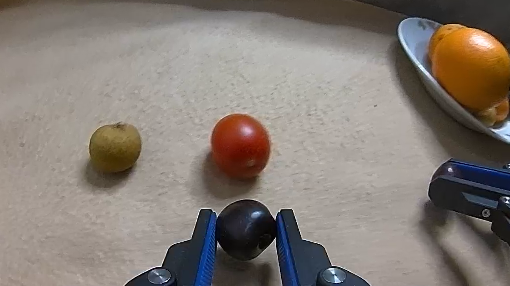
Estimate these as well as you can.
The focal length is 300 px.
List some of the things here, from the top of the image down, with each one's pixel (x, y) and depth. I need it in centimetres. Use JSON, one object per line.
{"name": "orange fruit", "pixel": [441, 32], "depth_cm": 23.8}
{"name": "orange fruit", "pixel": [501, 109], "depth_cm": 21.5}
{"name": "red tomato", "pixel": [240, 144], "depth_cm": 14.0}

